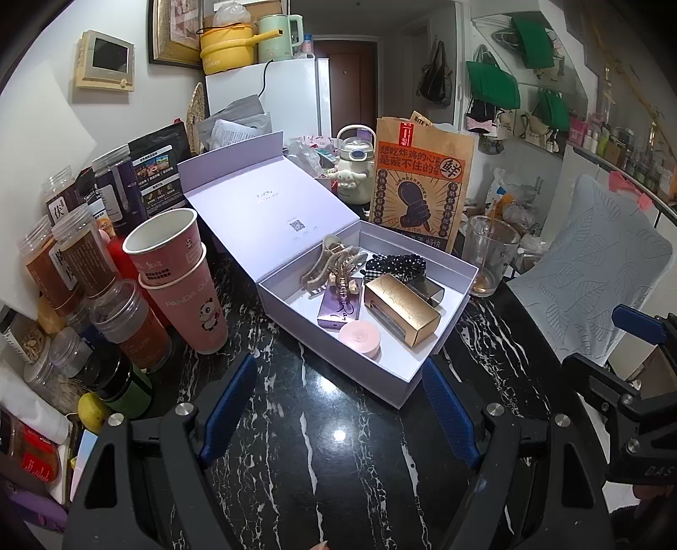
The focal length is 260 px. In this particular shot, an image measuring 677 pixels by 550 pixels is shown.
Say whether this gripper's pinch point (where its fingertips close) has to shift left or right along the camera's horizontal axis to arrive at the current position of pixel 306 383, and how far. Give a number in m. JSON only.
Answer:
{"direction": "left", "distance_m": 0.035}

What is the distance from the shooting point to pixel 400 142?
0.340 meters

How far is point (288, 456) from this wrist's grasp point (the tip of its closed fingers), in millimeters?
168

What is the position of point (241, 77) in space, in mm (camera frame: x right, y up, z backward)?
(-379, 827, -728)

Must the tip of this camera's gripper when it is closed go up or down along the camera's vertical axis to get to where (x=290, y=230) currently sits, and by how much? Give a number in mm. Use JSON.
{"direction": "up", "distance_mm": 120}

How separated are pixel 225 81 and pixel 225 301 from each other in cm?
94.6

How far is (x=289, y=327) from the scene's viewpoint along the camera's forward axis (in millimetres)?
330

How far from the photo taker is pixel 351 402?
264 mm

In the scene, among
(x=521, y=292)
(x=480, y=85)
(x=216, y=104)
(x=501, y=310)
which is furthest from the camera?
(x=480, y=85)

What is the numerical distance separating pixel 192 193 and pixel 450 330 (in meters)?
0.447

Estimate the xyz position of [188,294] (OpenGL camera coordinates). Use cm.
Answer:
(-15.5, -0.8, -23.9)

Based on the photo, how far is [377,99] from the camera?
3.013 meters

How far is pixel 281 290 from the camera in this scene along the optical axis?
0.363m

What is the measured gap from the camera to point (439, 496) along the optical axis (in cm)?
17.5

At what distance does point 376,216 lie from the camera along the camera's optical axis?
1.415 feet

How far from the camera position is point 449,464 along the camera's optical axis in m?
0.199

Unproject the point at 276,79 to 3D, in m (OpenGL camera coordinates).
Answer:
(-0.242, 0.822, -0.768)

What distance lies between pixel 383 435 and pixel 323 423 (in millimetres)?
64

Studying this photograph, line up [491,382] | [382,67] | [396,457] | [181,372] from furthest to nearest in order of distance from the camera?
[382,67], [181,372], [491,382], [396,457]

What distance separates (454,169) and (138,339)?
49.3 centimetres

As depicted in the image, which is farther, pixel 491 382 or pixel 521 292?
pixel 521 292

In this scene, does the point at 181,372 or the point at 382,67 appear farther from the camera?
the point at 382,67

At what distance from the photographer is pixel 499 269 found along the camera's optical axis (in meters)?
0.327

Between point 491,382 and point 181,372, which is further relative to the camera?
point 181,372

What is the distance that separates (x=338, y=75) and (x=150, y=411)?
4.089m

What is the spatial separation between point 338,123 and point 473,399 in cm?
407.5

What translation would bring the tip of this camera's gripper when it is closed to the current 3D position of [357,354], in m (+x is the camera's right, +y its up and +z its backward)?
(0.020, -0.031, -0.117)
